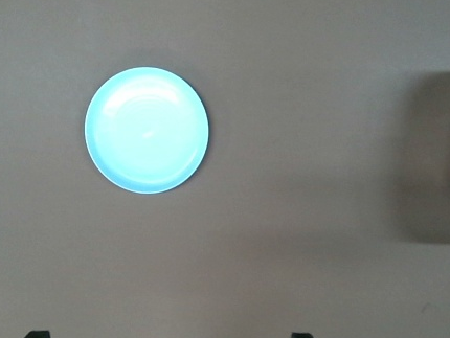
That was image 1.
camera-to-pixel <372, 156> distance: 62.7 cm
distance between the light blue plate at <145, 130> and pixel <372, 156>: 34.1 cm
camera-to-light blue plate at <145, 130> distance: 61.2 cm
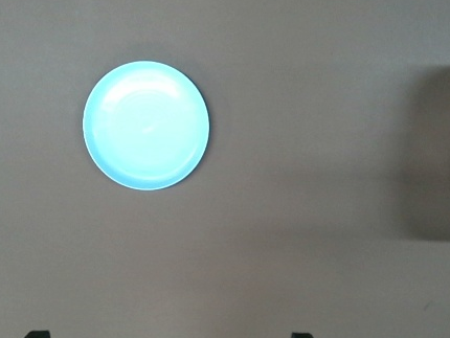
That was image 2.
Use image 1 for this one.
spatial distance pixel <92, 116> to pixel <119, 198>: 13.1 cm
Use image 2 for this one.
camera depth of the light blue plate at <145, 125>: 60.0 cm
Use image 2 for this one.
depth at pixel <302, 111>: 60.7 cm
